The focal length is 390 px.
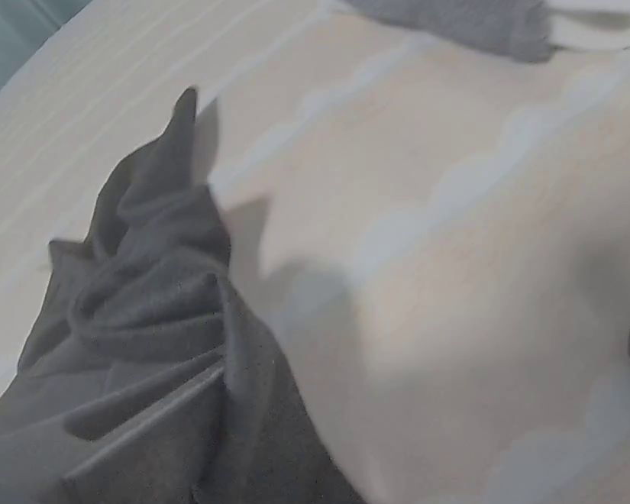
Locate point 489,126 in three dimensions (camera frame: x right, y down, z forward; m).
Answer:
(0.057, -0.041, 0.118)

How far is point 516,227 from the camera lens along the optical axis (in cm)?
10.2

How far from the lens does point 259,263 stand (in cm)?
15.0

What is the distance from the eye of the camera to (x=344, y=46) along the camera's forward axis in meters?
0.18

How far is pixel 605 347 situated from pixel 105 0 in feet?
3.23

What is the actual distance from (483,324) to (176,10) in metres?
0.42

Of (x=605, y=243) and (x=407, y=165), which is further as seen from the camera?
(x=407, y=165)

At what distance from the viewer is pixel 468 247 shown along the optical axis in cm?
10.8

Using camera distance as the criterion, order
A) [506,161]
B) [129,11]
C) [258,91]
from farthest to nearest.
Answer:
[129,11], [258,91], [506,161]

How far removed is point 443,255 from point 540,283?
1.14 inches

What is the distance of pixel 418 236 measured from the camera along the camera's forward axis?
0.388 feet

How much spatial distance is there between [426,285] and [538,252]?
0.03 m

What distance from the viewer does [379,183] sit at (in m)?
0.13

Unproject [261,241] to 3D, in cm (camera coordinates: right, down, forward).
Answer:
(-2.0, -0.3, 15.4)

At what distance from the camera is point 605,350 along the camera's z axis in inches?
3.10

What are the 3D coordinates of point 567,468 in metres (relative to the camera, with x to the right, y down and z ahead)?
(0.052, 0.053, 0.076)

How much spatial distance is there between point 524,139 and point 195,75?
8.83 inches

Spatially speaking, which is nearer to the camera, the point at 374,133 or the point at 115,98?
the point at 374,133

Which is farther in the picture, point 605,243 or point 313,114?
point 313,114

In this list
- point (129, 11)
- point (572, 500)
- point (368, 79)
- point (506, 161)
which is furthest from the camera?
point (129, 11)

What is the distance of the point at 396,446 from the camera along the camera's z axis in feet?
0.33

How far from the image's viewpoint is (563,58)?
110 millimetres
